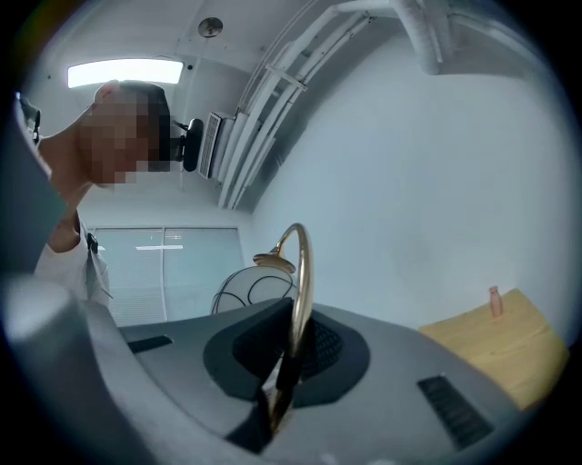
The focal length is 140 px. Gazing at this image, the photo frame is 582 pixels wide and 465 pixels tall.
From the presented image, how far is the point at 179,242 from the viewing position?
5.153ft

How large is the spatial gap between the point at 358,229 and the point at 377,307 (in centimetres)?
55.6

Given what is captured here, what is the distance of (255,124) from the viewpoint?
3.990 feet

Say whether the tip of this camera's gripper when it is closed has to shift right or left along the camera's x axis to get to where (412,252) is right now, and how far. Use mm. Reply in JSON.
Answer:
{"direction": "right", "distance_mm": 688}

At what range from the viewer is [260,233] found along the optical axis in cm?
210.0

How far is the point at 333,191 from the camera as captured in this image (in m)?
1.072

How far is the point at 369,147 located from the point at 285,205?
40.46 inches

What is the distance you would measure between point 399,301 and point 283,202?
1.450m

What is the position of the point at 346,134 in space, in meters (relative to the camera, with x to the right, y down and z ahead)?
(0.438, -0.773, 0.943)

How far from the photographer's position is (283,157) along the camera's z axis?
163.5cm

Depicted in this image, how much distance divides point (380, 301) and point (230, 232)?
6.822ft

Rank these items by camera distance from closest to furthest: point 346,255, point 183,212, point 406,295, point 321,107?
point 406,295
point 346,255
point 321,107
point 183,212

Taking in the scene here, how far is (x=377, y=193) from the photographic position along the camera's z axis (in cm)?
79.7

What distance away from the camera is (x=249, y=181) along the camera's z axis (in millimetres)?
1844

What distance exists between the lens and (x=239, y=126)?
1218mm

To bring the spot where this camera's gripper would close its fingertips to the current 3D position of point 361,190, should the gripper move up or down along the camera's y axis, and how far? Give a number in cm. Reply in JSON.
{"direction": "up", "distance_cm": 33.3}

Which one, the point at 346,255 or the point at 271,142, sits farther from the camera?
the point at 271,142

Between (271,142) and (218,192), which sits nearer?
(271,142)

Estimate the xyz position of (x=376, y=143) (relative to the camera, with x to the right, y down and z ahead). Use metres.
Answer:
(0.574, -0.596, 0.774)

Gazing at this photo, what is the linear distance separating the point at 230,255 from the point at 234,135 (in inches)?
62.12

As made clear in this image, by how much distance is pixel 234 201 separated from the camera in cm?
208.8

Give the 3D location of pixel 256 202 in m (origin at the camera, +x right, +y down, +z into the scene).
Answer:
(-0.596, -0.452, 2.220)

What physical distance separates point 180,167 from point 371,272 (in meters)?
2.488

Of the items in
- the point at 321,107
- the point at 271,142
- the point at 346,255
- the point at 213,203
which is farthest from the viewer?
the point at 213,203

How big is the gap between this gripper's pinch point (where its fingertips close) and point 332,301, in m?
1.152

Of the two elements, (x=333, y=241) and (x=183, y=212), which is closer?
(x=333, y=241)

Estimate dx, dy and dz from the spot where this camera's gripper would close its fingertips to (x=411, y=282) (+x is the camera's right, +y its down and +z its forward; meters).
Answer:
(0.695, 0.254, 0.517)
